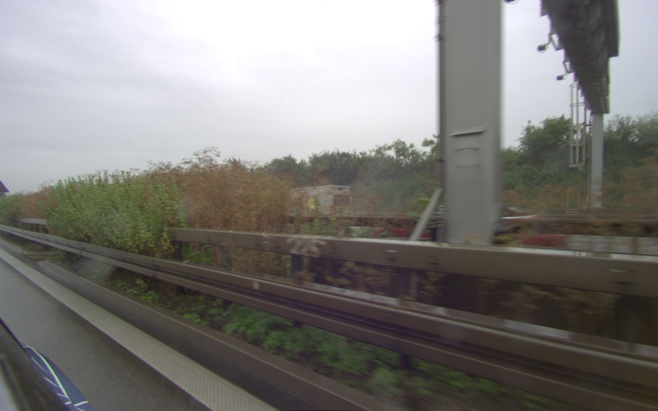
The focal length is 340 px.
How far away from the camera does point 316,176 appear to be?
636 cm

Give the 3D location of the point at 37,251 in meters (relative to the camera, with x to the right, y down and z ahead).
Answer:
(-10.29, 1.66, 12.31)

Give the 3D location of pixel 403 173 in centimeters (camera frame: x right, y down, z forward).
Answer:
(761, -290, 3248)

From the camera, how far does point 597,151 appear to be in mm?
18919

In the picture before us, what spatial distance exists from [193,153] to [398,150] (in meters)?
27.2

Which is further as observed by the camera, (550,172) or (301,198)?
(550,172)

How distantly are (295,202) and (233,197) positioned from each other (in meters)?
1.04

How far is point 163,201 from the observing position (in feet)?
19.7

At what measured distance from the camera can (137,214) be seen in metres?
5.28

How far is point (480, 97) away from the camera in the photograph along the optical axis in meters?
3.37

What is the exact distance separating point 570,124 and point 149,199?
2245cm

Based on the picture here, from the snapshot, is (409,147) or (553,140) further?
(409,147)

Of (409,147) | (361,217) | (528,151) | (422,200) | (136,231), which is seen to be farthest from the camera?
(409,147)

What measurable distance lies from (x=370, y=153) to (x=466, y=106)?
30.7 metres

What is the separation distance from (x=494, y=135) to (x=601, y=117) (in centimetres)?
2106

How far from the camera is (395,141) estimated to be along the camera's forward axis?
1246 inches

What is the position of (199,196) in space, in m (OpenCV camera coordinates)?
(-2.01, -0.13, 5.55)

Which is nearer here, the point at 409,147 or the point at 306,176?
the point at 306,176

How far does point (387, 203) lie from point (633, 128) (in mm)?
24820

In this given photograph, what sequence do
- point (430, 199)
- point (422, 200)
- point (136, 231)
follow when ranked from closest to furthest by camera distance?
point (430, 199) < point (422, 200) < point (136, 231)

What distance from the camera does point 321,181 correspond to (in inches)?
227

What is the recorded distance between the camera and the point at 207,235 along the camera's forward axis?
5750 mm

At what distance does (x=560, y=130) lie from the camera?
23.3m
